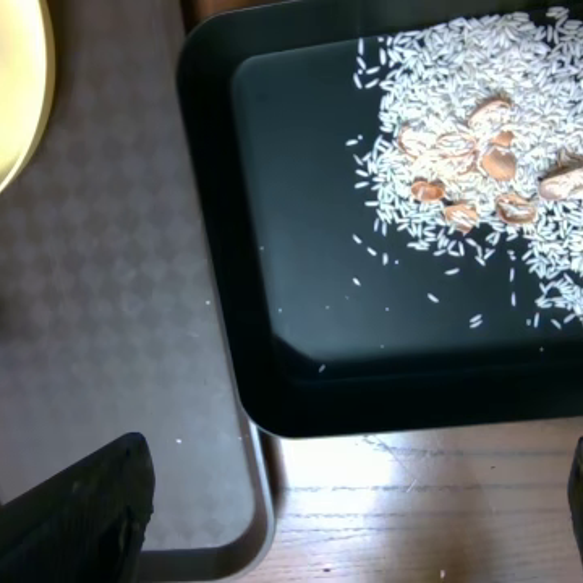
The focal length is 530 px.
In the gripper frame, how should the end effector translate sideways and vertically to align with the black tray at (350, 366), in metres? To line the gripper up with the black tray at (350, 366) in its own frame, it should move 0.003 m left and 0.082 m down.
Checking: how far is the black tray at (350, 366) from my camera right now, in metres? The estimated depth of the black tray from the camera is 0.279 m.
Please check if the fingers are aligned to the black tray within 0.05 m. no
